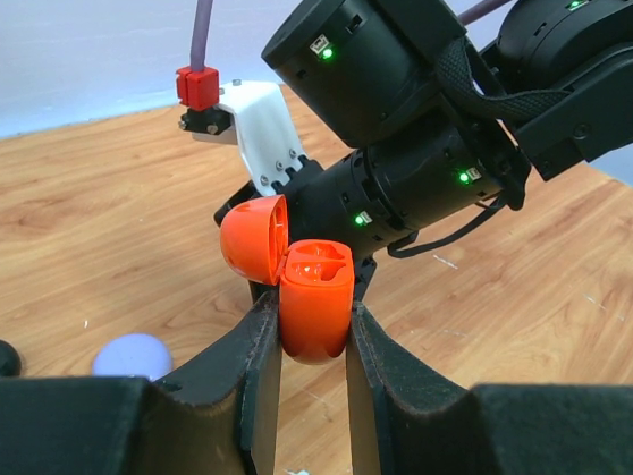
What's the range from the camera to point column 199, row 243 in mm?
407 millimeters
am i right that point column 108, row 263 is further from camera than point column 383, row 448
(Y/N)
Y
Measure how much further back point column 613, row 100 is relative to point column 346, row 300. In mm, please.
45 millimeters
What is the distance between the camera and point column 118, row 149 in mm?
505 millimeters
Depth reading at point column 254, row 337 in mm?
104 millimeters
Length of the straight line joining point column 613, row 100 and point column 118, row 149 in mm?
482 millimeters
